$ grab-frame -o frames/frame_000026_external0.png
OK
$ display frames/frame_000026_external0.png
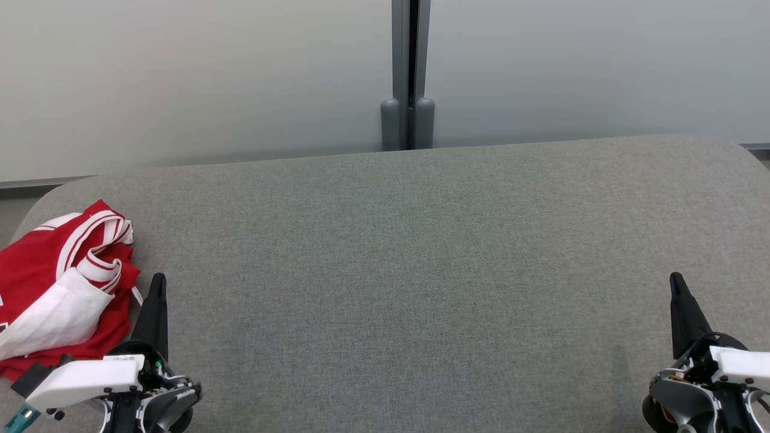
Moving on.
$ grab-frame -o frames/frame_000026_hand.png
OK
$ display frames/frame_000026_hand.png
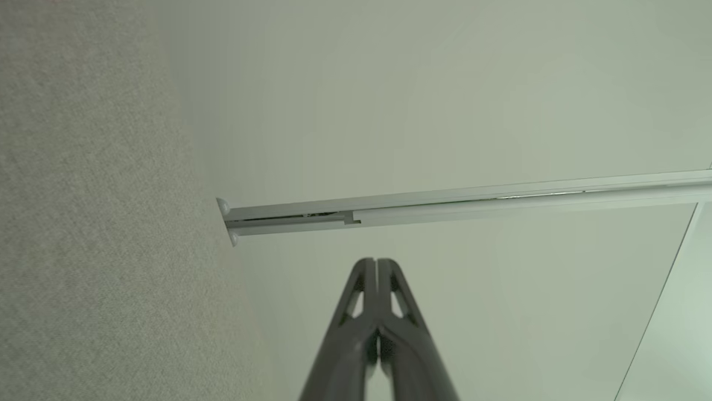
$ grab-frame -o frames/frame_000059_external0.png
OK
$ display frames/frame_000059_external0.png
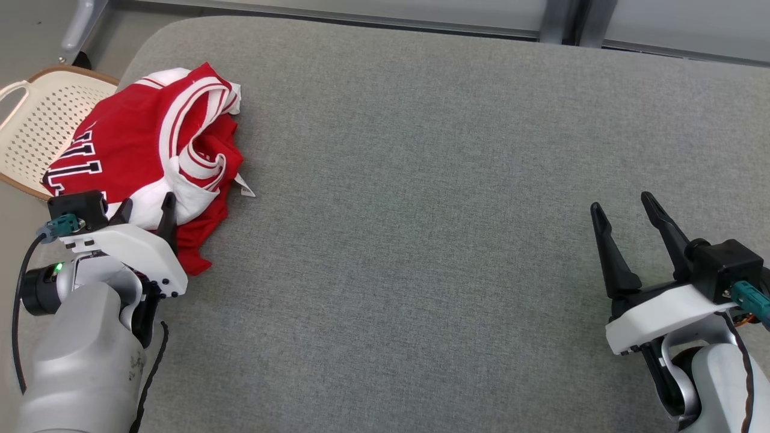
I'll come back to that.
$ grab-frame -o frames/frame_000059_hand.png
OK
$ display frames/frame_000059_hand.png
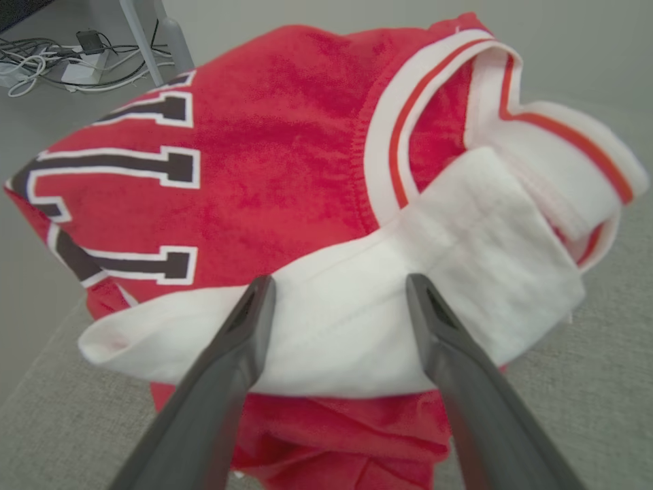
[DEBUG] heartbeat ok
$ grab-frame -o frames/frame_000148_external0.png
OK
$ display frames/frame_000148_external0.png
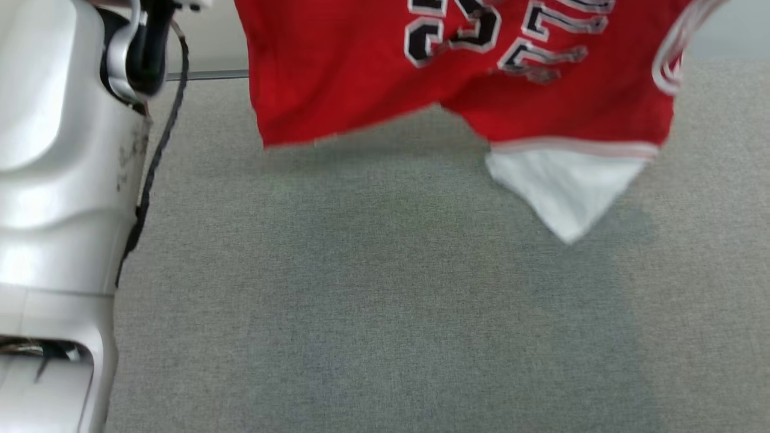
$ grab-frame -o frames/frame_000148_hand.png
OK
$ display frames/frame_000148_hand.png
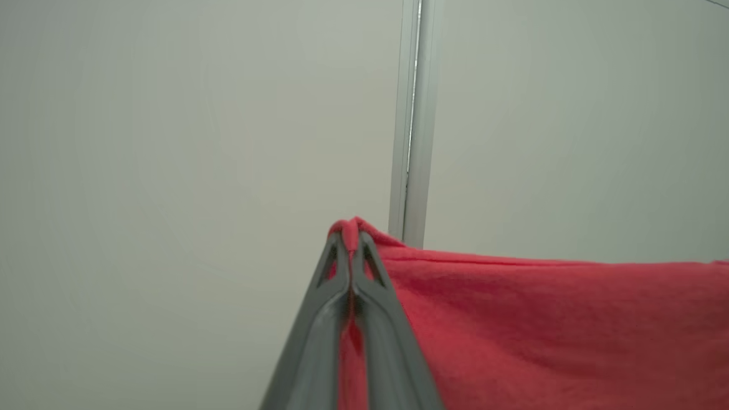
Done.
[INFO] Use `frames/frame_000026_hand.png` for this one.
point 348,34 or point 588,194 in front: point 348,34
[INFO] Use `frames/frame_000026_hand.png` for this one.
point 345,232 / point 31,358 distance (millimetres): 641
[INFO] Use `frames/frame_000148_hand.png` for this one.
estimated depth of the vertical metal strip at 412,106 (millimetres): 561
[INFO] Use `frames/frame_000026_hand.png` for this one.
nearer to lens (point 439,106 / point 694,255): point 439,106
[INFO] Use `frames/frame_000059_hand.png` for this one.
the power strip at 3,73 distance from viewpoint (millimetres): 1079
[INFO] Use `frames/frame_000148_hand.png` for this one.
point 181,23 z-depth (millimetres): 434
